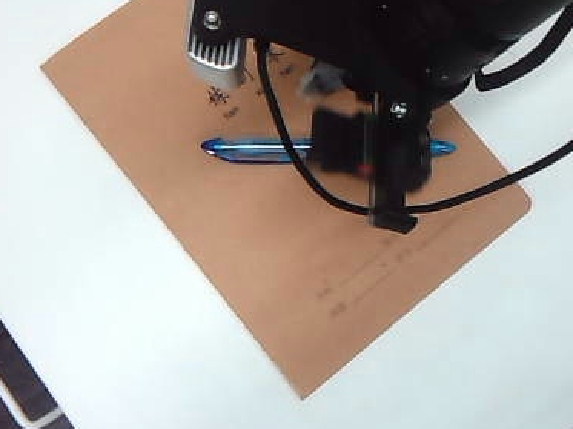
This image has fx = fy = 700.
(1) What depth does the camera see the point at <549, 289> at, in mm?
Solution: 406 mm
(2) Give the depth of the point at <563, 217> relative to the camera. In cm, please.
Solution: 41.2 cm
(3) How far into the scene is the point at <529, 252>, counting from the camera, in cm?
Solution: 40.9 cm
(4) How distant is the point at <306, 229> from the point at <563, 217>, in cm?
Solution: 15.7 cm
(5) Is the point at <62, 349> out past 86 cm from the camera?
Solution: no
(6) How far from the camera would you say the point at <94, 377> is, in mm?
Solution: 415 mm
